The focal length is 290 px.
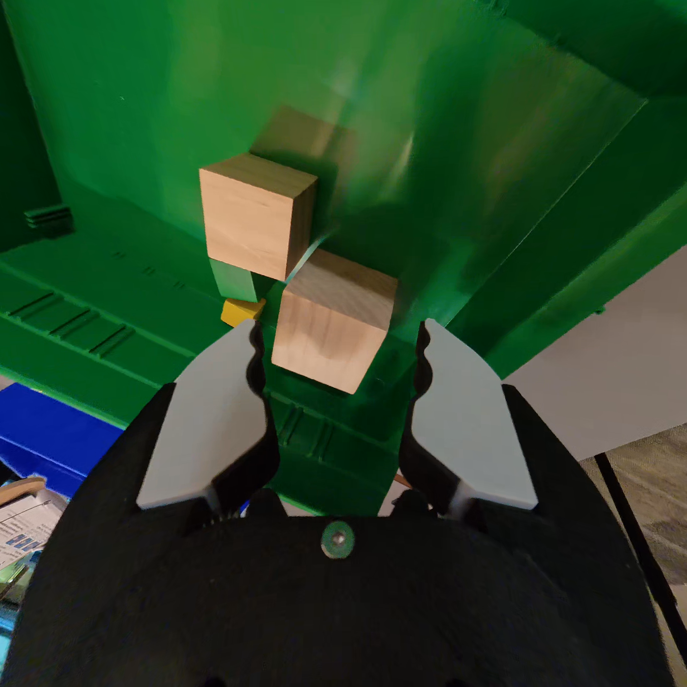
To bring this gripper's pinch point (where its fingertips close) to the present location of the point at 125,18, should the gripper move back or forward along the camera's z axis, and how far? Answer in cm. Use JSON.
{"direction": "back", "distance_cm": 2.2}

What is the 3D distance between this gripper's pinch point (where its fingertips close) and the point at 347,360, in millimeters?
19

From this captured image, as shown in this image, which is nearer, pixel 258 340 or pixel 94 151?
pixel 258 340

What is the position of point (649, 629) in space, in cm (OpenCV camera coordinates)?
(4.6, 4.3, 4.3)

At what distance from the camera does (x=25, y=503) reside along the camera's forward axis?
50.2 cm

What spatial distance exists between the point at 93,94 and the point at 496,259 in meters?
0.218

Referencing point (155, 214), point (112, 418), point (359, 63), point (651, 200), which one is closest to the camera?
point (651, 200)

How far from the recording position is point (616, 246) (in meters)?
0.089

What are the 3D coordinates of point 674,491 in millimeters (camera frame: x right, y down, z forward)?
(1367, 611, 1190)

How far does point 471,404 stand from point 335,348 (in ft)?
0.246

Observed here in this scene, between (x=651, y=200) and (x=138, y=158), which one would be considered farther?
(x=138, y=158)

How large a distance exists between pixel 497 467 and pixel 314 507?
12.1 centimetres

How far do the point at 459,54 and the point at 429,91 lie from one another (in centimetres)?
1.3

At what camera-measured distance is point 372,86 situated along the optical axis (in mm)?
115

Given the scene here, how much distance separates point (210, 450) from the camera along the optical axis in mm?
69

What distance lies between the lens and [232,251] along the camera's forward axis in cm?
13.4

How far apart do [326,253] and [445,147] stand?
0.074m

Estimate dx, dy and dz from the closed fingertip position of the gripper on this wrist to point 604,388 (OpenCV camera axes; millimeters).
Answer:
(162, 38, 33)

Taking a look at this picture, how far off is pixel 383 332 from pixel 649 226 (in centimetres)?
8.9

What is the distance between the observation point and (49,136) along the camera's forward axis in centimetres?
16.5

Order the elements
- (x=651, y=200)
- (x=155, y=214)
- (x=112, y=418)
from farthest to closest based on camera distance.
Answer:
(x=155, y=214)
(x=112, y=418)
(x=651, y=200)

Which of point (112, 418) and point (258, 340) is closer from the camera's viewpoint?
point (258, 340)

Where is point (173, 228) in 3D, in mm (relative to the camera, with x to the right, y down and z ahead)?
(-108, -73, 183)

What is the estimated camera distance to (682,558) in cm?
146.3

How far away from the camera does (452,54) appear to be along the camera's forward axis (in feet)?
0.341

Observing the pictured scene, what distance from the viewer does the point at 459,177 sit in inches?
5.00

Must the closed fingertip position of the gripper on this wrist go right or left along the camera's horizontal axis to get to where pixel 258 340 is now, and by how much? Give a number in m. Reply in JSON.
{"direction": "left", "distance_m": 0.035}
